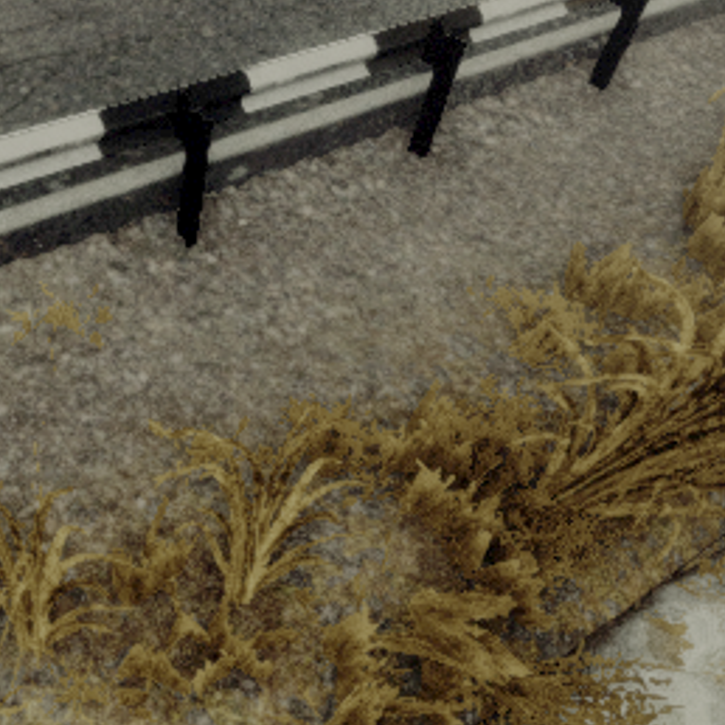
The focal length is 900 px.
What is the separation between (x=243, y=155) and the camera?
19.6ft

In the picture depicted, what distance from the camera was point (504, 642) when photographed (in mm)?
4313

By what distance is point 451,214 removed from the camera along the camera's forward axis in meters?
6.26

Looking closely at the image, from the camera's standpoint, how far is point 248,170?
5973 millimetres

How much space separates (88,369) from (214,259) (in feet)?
3.87

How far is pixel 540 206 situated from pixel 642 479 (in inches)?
112

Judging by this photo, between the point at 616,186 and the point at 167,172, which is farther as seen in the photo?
the point at 616,186

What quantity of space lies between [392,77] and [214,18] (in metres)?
1.45

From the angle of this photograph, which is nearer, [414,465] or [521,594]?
[521,594]

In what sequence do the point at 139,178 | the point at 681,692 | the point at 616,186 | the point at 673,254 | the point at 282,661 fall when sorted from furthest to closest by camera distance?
the point at 616,186
the point at 673,254
the point at 139,178
the point at 681,692
the point at 282,661

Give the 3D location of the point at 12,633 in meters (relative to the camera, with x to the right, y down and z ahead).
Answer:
(-1.47, 1.15, 3.57)

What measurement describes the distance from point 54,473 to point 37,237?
5.35 ft

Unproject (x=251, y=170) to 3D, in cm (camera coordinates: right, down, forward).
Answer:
(-77, -129, 599)

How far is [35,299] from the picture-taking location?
4.83m

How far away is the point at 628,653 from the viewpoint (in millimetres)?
4709

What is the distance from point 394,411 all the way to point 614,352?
1320 millimetres

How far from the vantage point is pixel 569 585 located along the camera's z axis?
4.60m

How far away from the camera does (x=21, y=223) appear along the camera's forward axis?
5019mm

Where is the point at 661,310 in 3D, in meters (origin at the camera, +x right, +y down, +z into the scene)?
(1.71, -0.31, 5.91)

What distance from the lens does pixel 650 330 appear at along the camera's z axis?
591 centimetres

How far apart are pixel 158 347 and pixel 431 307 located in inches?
66.6

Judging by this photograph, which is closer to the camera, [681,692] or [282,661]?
[282,661]

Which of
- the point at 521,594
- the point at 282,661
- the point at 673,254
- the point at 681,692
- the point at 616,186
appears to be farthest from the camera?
the point at 616,186
